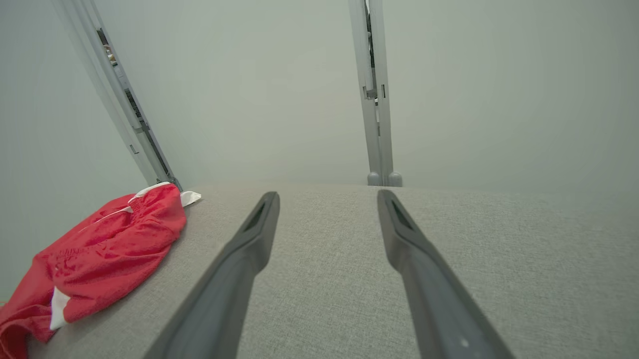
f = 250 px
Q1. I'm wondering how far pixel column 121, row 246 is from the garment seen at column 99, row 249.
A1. 0.042m

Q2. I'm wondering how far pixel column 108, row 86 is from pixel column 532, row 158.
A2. 1.330m

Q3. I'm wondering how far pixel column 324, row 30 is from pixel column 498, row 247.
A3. 0.644m

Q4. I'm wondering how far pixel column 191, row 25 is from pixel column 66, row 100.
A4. 0.453m

